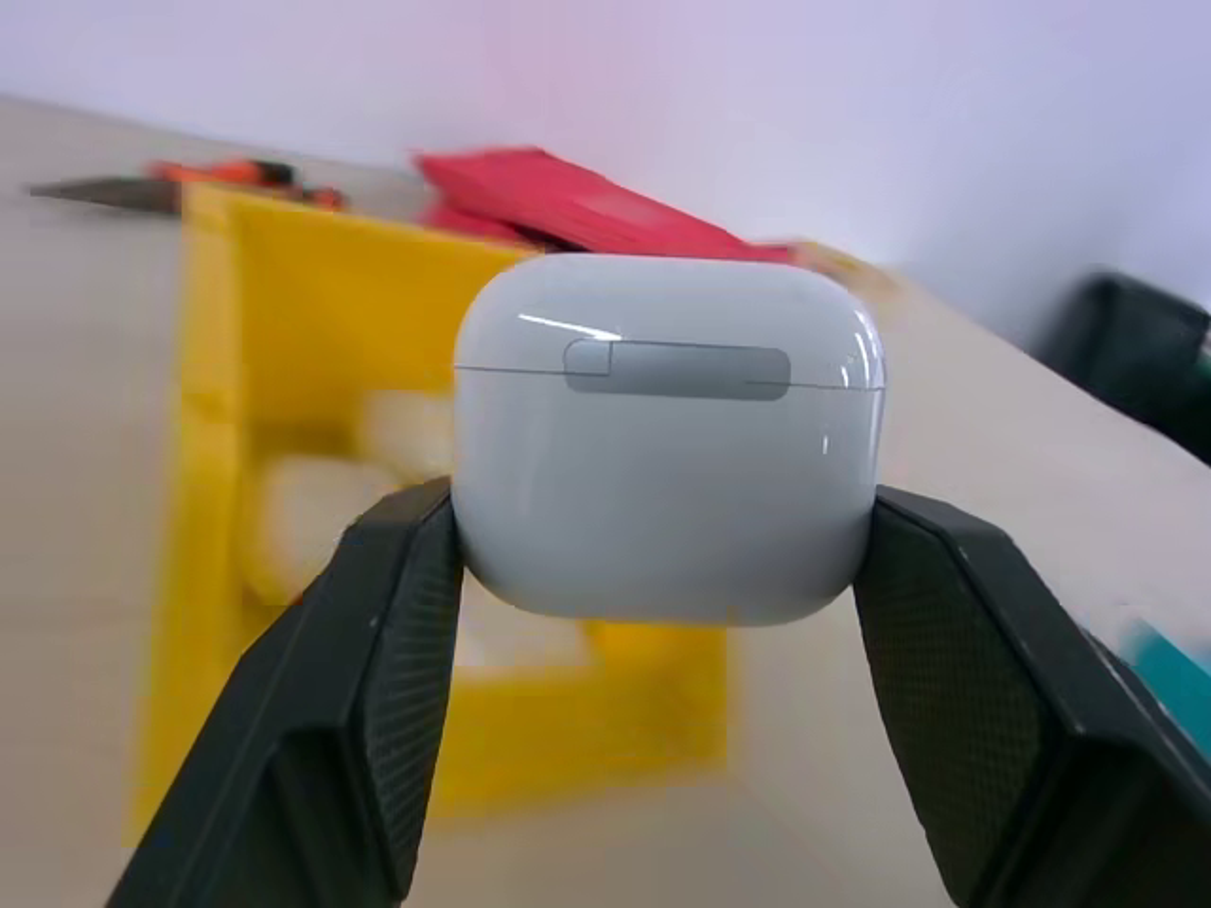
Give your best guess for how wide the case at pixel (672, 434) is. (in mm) 49 millimeters
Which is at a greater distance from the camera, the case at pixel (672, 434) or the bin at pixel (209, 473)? That's the bin.
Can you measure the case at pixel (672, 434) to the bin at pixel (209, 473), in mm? About 103 millimeters apart.
